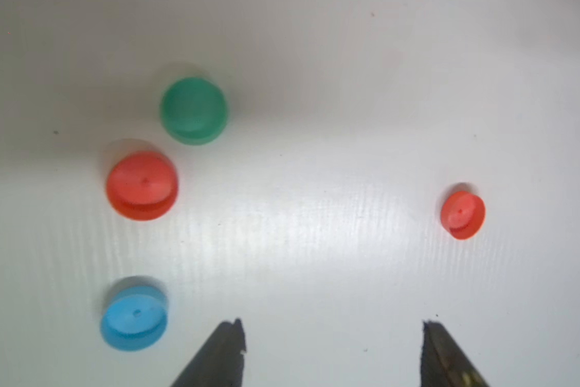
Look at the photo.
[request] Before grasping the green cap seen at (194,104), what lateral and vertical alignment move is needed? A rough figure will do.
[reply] 6 centimetres left; 4 centimetres up
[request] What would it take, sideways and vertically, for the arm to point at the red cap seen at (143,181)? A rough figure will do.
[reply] 8 centimetres left; 1 centimetre up
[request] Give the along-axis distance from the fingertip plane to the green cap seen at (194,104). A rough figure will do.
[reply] 7 centimetres
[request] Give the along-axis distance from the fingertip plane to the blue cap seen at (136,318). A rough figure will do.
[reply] 4 centimetres
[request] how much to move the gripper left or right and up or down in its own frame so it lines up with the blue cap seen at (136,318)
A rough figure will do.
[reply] 9 centimetres left; 5 centimetres down
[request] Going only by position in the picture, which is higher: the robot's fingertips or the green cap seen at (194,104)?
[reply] the green cap seen at (194,104)
